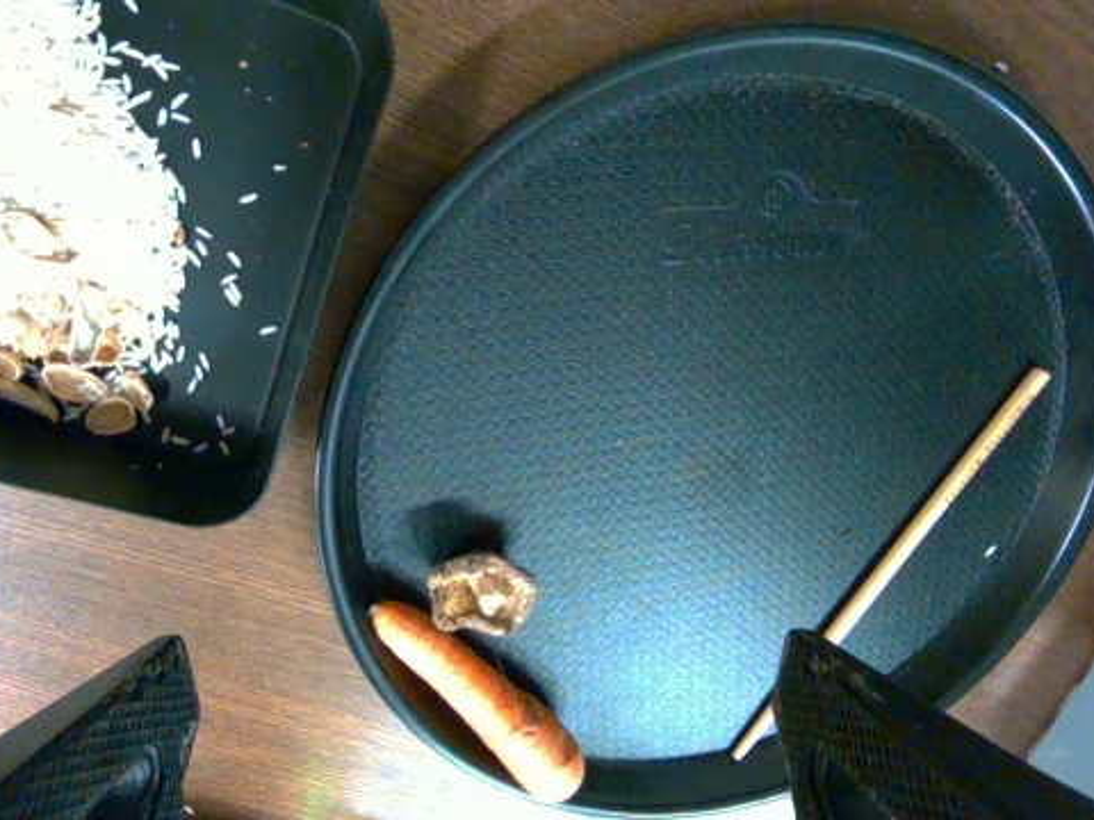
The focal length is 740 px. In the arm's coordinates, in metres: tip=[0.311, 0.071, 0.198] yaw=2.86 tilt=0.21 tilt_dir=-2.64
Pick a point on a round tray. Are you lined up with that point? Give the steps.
Round tray: at (730, 288)
Going straight down, the gripper lands at: (410, 339)
Gap right in the picture ≈ 0.131 m
Gap up in the picture ≈ 0.018 m
Picture right, in the arm's axes = (cos(yaw), sin(yaw)) = (cos(2.86), sin(2.86)) = (-0.961, 0.278)
Picture up, in the arm's axes = (-sin(yaw), cos(yaw)) = (-0.278, -0.961)
Move = gap right × picture right + gap up × picture up = 0.131 × (-0.961, 0.278) + 0.018 × (-0.278, -0.961) = (-0.131, 0.019) m
New position = tip + move = (0.311, 0.071) + (-0.131, 0.019) = (0.180, 0.090) m
Distance to move = √((-0.131)² + 0.019²) = 0.132 m
Lined up (within 0.02 m)? 0.132 ≥ 0.02, so no
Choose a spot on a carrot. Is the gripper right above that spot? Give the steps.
Carrot: at (513, 720)
Going straight down, the gripper lands at: (410, 339)
Gap right in the picture ≈ 0.040 m
Gap up in the picture ≈ -0.168 m
Picture right, in the arm's axes = (cos(yaw), sin(yaw)) = (cos(2.86), sin(2.86)) = (-0.961, 0.278)
Picture up, in the arm's axes = (-sin(yaw), cos(yaw)) = (-0.278, -0.961)
Move = gap right × picture right + gap up × picture up = 0.040 × (-0.961, 0.278) + (-0.168) × (-0.278, -0.961) = (0.008, 0.173) m
New position = tip + move = (0.311, 0.071) + (0.008, 0.173) = (0.319, 0.244) m
Distance to move = √(0.008² + 0.173²) = 0.173 m
Lined up (within 0.02 m)? 0.173 ≥ 0.02, so no
